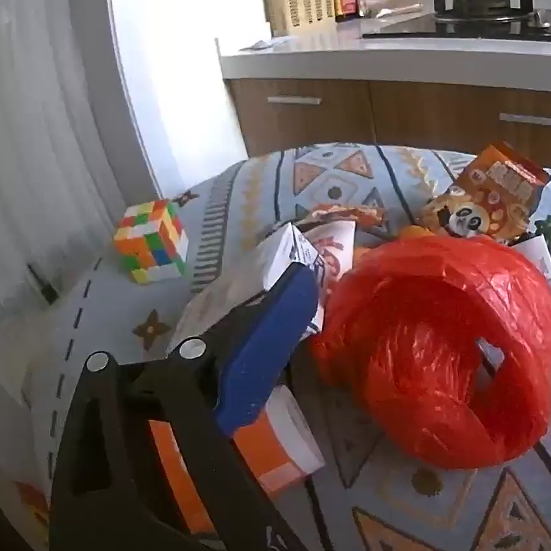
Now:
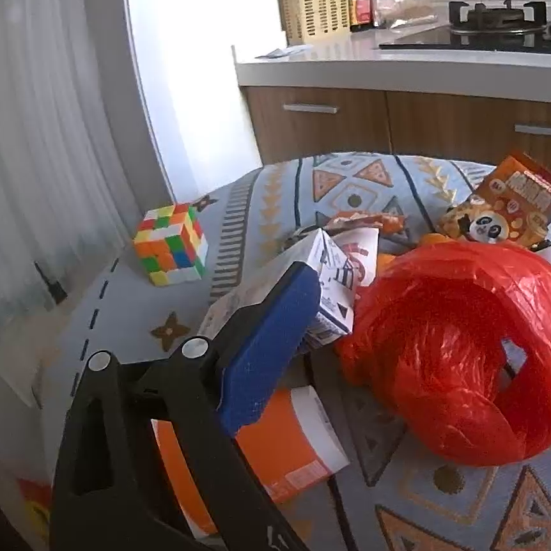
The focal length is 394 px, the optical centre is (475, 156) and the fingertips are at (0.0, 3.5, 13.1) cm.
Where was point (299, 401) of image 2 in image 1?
[273, 401]
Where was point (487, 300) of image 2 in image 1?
[458, 298]
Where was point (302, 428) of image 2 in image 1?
[273, 429]
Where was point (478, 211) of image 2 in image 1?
[458, 202]
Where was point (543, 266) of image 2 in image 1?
[518, 262]
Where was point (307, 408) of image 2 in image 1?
[280, 409]
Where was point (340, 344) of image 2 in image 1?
[311, 343]
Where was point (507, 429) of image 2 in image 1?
[483, 432]
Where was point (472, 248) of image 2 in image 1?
[443, 243]
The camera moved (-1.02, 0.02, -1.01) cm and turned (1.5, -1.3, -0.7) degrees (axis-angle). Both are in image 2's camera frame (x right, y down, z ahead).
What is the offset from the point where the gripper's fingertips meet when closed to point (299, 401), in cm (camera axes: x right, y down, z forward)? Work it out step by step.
Same point in image 1: (273, 401)
Lens distortion: too large to triangulate
Depth by eye: about 16.1 cm
Right of the camera: about -9.2 cm
Down from the camera: about 12.8 cm
Offset = (right, down, depth) - fingertips = (-9.2, 12.8, 16.1) - (0.0, 3.5, 13.1) = (-9.2, 9.3, 3.0) cm
Between the fingers? no
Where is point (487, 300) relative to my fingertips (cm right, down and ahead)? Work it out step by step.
Same point in image 1: (458, 298)
Lens distortion: small
Without the rotation = (458, 298) rotated by (-1.5, 1.3, 0.7) degrees = (465, 309)
Parallax in x = 465 - 487 = -22 px
Pixels from centre = 465 - 475 = -10 px
Depth = (focal length * move right - pixels from centre * move ahead) / parallax = (394 * (-1.02) - (-10) * (-1.01)) / (-22) = (-401.88 - 10.1) / (-22) = -411.98 / (-22) = 18.7 cm
Right of the camera: about 0.6 cm
Down from the camera: about 7.2 cm
Offset = (right, down, depth) - fingertips = (0.6, 7.2, 18.7) - (0.0, 3.5, 13.1) = (0.6, 3.7, 5.6) cm
Between the fingers? no
